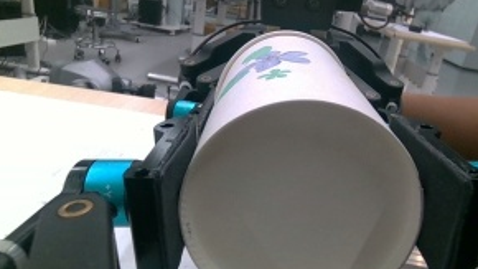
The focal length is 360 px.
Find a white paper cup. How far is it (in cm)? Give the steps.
Pixel: (300, 193)
Opposite edges: (192, 256), (378, 117)
Span in the image = √((378 − 192)² + (256 − 117)²) = 232 px
True span ≈ 5.2 cm
Distance = focal length × true span / span in the image = 360 × 5.2 / 232 = 8.1 cm
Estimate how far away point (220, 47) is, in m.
0.207
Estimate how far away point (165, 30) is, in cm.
488.6
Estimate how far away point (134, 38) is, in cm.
405.4
